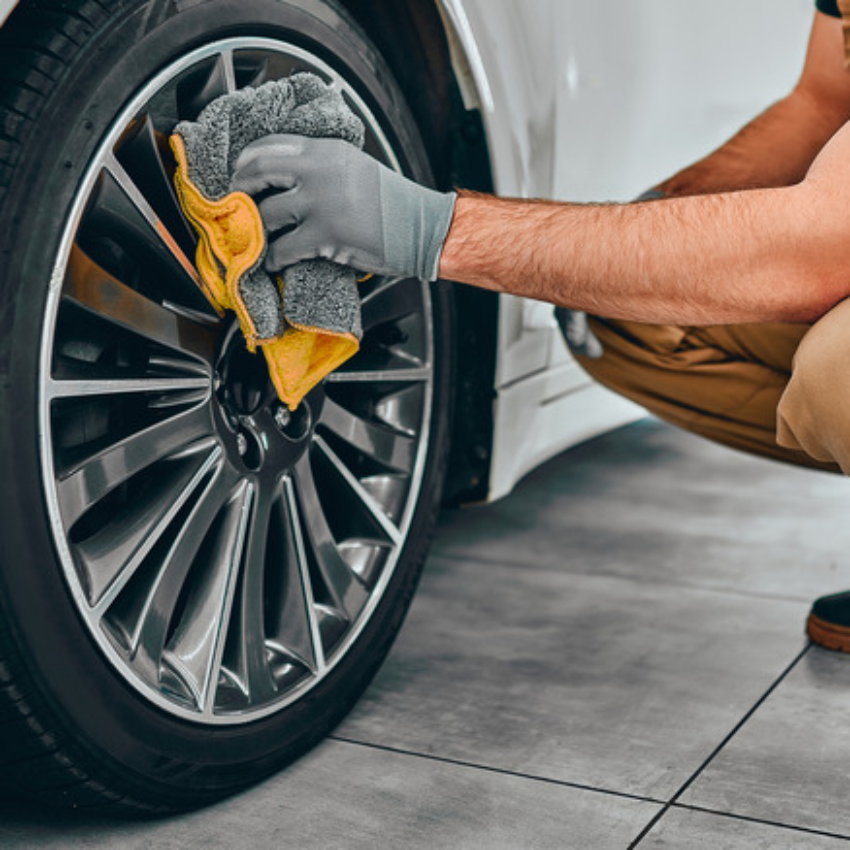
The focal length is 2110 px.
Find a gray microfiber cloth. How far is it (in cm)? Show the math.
Location: (214, 179)
Endpoints: (255, 86), (307, 326)
Apparent size = sqrt((307 - 255)^2 + (326 - 86)^2) = 246 px
True size ≈ 17.4 cm
Depth = focal length * true size / apparent size = 2110 * 17.4 / 246 = 149.2 cm
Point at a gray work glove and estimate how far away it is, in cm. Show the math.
Location: (342, 208)
Endpoints: (237, 169), (443, 243)
Apparent size = sqrt((443 - 237)^2 + (243 - 169)^2) = 219 px
True size ≈ 15.4 cm
Depth = focal length * true size / apparent size = 2110 * 15.4 / 219 = 148.4 cm
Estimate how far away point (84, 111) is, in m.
1.361
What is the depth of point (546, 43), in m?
1.780
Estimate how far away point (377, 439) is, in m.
1.683
